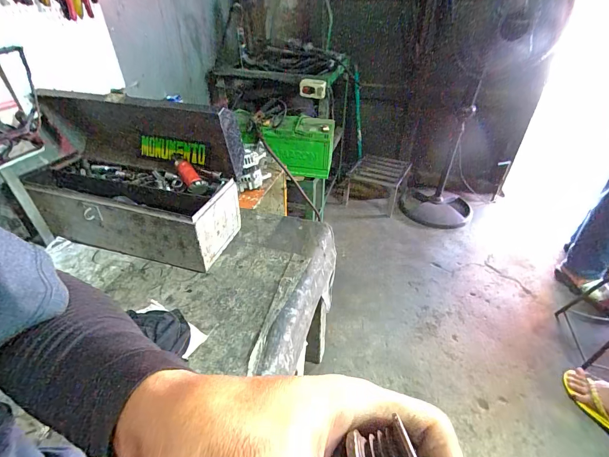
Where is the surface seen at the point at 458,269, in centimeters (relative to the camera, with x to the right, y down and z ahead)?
(75.4, 19.9, 154.3)

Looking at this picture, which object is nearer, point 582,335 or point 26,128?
point 26,128

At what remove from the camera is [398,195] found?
207.6cm

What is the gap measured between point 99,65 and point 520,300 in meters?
1.82

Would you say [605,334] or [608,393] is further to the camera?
[605,334]

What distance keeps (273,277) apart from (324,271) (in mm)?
141

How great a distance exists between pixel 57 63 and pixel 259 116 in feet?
2.25

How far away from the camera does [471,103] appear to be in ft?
5.45

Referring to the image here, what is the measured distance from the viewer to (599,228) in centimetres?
143.5

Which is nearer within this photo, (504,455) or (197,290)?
(197,290)

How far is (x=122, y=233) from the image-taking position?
710 mm

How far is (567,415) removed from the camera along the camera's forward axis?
1.03 metres

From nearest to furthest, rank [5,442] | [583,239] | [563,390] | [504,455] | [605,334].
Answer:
[5,442] → [504,455] → [563,390] → [605,334] → [583,239]

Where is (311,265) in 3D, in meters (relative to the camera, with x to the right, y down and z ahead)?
(0.015, 0.085, 0.725)

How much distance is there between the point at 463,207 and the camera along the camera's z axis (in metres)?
1.92

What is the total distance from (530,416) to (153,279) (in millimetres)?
1214

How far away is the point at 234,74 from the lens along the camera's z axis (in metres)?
1.36

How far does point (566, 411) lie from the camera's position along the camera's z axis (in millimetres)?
1037

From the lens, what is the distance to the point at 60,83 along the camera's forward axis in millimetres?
838

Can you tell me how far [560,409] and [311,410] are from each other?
1349 millimetres

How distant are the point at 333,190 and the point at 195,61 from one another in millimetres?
1128

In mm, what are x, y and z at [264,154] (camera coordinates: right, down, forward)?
(-147, -269, 1142)

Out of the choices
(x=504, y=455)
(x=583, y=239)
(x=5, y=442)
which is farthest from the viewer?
(x=583, y=239)
